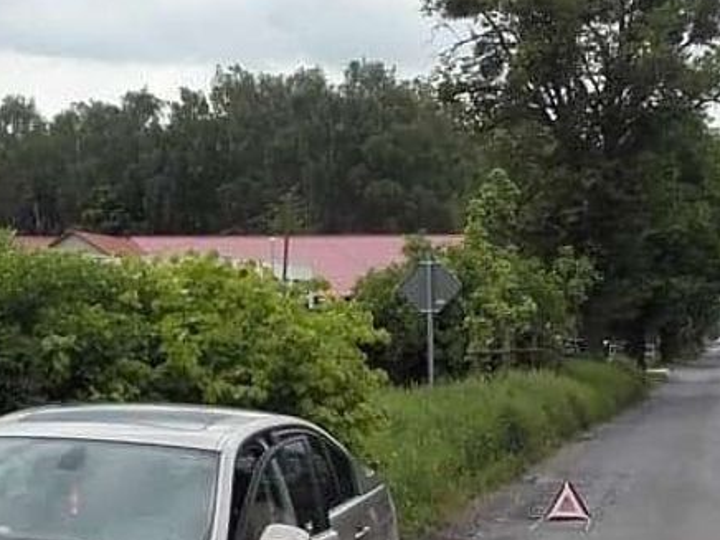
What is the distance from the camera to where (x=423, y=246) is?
114 feet

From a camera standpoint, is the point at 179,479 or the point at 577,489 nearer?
the point at 179,479

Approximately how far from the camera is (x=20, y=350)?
12472 millimetres

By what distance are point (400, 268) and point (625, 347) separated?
3608 centimetres

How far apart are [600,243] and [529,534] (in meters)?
38.9

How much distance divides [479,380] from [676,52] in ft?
89.2

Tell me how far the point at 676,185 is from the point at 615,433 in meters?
23.0

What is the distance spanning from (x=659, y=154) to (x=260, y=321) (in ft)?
141

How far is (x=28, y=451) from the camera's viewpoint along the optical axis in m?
7.76

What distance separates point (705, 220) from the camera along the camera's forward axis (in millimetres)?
61062

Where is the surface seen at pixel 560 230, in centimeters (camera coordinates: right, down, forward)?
(617, -120, 5514)

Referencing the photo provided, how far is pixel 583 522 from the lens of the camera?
17940 mm

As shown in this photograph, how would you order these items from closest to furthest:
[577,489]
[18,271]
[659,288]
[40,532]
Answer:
1. [40,532]
2. [18,271]
3. [577,489]
4. [659,288]

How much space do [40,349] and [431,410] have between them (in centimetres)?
1053

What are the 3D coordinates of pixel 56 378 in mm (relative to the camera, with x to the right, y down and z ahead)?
(-2154, 773, 12525)

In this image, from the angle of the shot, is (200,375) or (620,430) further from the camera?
(620,430)

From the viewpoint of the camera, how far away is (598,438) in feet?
111

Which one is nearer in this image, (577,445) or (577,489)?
(577,489)

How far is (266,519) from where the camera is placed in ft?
25.6

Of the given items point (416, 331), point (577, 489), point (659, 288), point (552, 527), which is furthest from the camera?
point (659, 288)

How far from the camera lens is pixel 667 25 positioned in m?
55.6

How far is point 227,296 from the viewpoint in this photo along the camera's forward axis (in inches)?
558

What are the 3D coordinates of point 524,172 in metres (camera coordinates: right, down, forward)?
(5.11, -3.02, 55.93)
